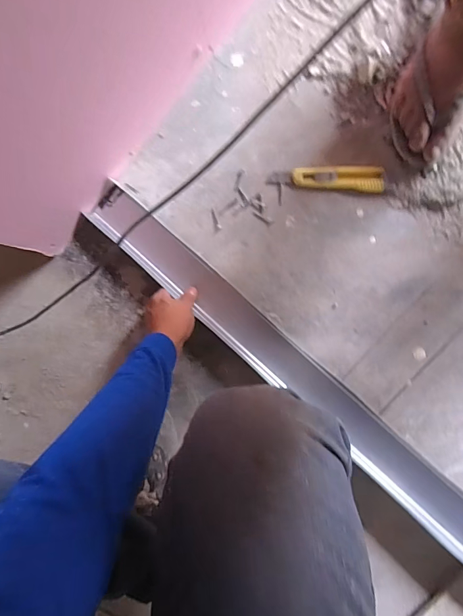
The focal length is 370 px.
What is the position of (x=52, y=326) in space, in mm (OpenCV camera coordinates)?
(-322, 33, 664)

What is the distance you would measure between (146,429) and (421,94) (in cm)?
55.6

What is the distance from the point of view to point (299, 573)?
276 millimetres

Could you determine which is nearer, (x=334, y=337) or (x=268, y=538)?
(x=268, y=538)

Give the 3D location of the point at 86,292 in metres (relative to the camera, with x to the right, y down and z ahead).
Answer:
(-0.257, -0.027, 0.655)

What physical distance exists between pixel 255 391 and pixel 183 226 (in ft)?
1.21

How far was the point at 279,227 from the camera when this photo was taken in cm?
60.8

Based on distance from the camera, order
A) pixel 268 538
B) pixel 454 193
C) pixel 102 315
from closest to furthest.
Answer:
pixel 268 538, pixel 454 193, pixel 102 315

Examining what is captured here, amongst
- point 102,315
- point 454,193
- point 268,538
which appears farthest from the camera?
point 102,315

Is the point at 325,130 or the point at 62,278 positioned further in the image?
the point at 62,278

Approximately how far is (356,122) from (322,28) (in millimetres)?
161

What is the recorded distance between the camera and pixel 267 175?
605 millimetres

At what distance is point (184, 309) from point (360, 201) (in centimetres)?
32.8

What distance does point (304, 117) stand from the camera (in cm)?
59.7

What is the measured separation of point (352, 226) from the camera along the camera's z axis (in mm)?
593

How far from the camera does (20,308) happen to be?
674 mm

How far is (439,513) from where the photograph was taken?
58.5 centimetres

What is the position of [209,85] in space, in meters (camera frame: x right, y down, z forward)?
(-0.037, -0.373, 0.617)

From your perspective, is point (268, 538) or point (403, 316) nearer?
point (268, 538)

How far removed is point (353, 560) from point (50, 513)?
0.24 m

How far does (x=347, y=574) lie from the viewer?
296 mm

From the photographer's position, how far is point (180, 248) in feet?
1.99

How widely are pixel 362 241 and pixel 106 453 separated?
478 millimetres
